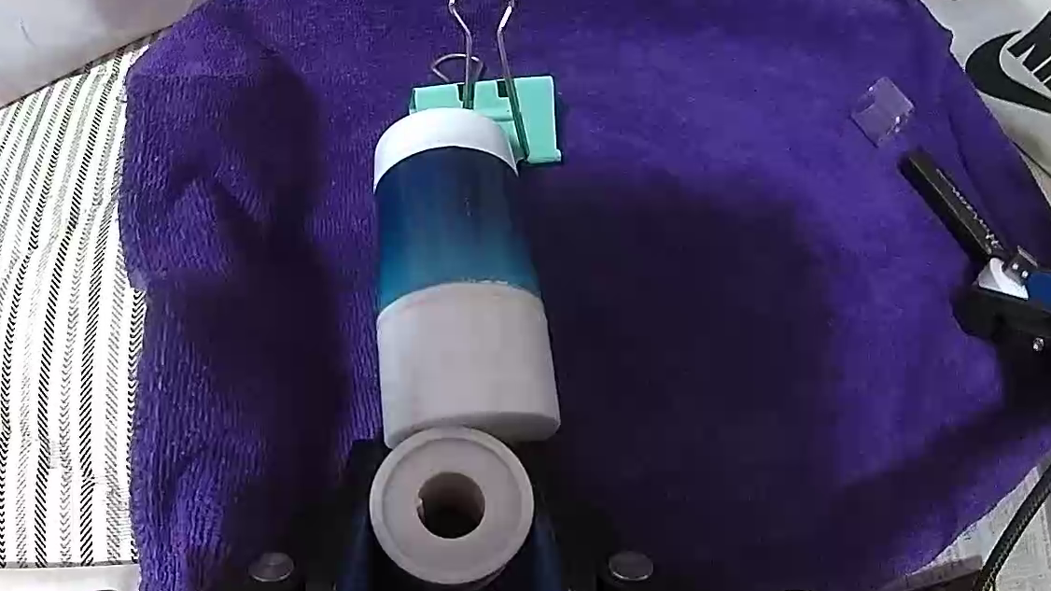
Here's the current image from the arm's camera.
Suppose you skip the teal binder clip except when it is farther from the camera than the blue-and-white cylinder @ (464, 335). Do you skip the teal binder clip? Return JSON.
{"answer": "no"}
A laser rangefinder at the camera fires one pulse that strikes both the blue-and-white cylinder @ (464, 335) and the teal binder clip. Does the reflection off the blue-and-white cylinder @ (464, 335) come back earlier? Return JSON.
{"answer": "yes"}
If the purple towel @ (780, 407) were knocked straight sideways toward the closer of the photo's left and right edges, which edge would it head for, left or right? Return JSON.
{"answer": "right"}
